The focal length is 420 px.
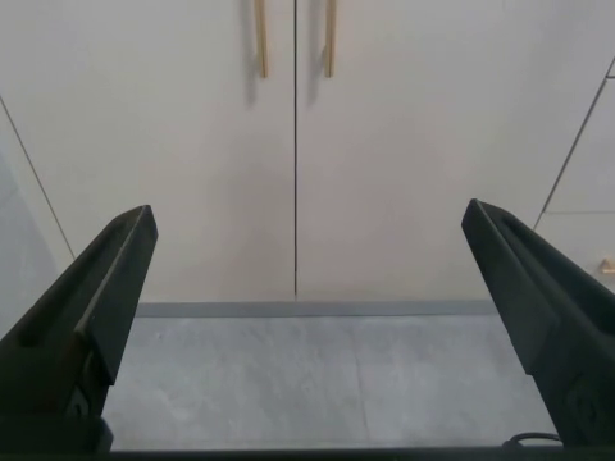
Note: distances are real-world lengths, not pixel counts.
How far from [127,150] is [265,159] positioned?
20.9cm

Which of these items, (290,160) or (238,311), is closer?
(290,160)

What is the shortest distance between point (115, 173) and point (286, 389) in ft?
1.68

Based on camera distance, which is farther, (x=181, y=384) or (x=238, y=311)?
(x=238, y=311)

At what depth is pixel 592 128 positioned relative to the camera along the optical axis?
0.63 meters

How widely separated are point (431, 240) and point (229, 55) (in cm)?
46.1

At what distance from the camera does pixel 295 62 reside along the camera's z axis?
21.66 inches

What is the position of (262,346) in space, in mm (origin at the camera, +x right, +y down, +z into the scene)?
(-99, 250, 885)

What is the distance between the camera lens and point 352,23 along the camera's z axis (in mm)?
523

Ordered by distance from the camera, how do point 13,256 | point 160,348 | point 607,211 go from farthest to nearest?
point 160,348
point 607,211
point 13,256

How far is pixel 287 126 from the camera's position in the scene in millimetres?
606

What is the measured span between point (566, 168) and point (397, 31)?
360mm

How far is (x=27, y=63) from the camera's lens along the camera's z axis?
0.52 metres

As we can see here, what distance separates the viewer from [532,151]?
64.8 cm

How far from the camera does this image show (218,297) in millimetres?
828

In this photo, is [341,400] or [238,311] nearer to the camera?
[341,400]

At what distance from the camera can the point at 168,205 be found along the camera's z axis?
2.228 ft

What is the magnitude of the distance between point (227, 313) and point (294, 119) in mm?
507

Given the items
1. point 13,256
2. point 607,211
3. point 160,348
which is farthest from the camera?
point 160,348

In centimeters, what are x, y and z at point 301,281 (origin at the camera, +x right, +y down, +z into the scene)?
(-1.3, 10.0, 81.2)

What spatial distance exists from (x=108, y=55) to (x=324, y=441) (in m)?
0.70

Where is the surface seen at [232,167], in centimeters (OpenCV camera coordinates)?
(-11.8, -9.8, 64.2)

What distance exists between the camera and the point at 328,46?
0.52m
